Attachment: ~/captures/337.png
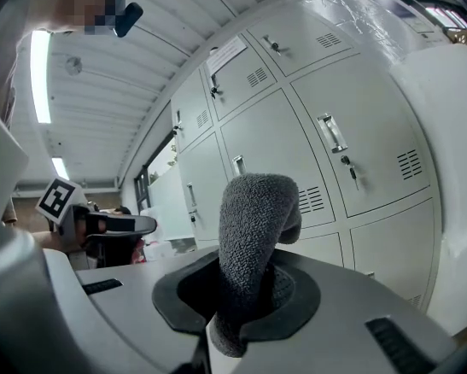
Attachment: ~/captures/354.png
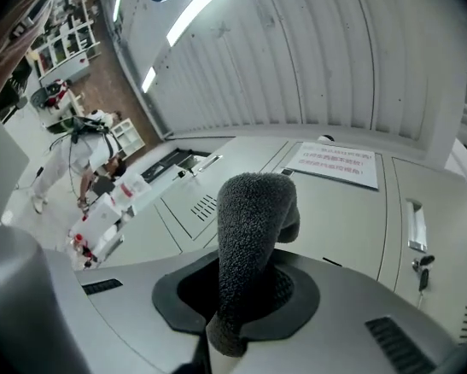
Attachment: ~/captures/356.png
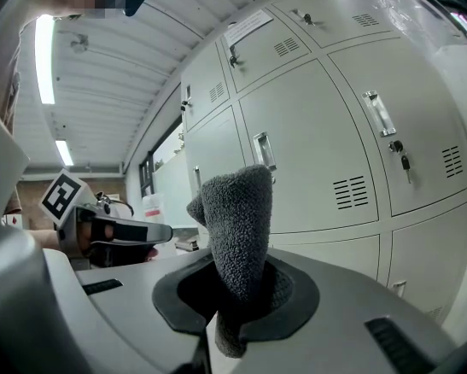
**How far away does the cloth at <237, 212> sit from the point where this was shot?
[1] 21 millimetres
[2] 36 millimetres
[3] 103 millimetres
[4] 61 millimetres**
[4]

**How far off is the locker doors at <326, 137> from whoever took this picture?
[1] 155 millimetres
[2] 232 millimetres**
[2]

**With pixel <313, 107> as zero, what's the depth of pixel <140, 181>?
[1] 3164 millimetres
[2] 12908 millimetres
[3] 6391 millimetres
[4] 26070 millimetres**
[1]

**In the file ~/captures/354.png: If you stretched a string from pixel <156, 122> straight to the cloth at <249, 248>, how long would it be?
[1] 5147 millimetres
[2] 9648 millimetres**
[1]

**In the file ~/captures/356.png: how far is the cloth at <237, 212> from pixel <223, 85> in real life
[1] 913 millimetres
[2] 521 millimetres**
[2]

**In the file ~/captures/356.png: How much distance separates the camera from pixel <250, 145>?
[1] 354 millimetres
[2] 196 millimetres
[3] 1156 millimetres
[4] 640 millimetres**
[1]

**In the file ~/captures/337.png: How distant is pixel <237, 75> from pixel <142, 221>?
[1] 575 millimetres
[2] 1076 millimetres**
[1]

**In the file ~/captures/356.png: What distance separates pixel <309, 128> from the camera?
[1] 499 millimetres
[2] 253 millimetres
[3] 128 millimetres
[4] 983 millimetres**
[2]

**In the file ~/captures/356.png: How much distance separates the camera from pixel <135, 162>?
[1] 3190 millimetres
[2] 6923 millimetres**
[1]

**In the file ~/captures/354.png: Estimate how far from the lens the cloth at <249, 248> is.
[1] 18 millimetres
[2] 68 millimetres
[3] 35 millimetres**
[2]

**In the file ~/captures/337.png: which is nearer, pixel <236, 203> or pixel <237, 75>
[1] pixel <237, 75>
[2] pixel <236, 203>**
[2]

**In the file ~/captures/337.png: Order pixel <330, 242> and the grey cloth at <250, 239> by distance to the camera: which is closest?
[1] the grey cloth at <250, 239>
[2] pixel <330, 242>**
[1]

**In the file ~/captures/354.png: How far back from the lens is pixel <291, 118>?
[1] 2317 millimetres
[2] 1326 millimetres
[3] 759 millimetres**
[2]

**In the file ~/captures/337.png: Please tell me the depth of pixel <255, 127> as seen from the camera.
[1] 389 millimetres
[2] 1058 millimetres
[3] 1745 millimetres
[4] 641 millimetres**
[1]

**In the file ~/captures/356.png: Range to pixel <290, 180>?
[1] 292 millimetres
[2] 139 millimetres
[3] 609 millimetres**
[1]

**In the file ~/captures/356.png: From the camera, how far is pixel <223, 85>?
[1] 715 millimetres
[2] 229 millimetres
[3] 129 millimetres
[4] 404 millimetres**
[4]

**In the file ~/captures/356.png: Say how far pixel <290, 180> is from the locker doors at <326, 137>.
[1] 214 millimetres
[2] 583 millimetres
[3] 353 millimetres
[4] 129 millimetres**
[4]

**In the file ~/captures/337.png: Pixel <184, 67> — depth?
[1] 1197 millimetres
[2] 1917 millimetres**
[1]

